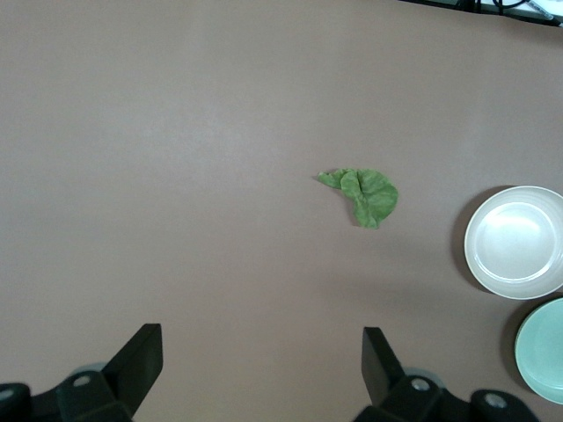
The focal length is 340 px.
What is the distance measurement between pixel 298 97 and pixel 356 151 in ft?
0.47

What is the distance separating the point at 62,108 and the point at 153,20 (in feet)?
0.78

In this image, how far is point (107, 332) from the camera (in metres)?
0.66

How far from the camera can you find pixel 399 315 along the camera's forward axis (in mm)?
629

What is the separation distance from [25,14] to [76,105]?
185mm

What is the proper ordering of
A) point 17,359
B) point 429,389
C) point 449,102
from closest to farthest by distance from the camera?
1. point 429,389
2. point 449,102
3. point 17,359

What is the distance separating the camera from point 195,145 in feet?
2.06

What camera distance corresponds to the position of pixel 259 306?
0.64 m

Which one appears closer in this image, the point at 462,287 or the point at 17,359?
the point at 462,287

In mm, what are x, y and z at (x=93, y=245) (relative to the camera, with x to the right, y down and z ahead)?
(-367, 60, 653)

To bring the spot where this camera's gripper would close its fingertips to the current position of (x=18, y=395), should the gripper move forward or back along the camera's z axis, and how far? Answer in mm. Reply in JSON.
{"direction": "back", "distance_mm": 64}

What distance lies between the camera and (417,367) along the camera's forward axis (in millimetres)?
634

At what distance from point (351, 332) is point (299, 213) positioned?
24.4cm

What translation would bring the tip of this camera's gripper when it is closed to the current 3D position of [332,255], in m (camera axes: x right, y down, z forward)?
(0.098, 0.013, 0.464)

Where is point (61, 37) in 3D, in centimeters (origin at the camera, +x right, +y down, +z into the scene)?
(-41.4, -32.9, 62.7)

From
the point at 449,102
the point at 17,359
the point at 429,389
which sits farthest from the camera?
the point at 17,359

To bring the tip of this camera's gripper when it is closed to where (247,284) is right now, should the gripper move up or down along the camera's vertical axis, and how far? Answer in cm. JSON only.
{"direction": "down", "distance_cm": 6.9}

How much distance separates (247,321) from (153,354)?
52.2 centimetres

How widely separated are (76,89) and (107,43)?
103 mm

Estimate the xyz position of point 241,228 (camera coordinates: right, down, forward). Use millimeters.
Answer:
(-79, 25, 634)

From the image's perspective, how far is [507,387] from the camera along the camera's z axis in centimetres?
62.8

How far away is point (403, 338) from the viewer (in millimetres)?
632

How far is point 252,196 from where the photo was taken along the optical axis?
0.63 m

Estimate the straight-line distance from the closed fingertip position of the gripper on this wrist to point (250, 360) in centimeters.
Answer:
53.6

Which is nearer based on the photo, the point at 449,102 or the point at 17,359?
the point at 449,102

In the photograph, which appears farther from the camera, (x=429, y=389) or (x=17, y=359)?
(x=17, y=359)

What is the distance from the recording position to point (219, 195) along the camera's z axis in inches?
24.89
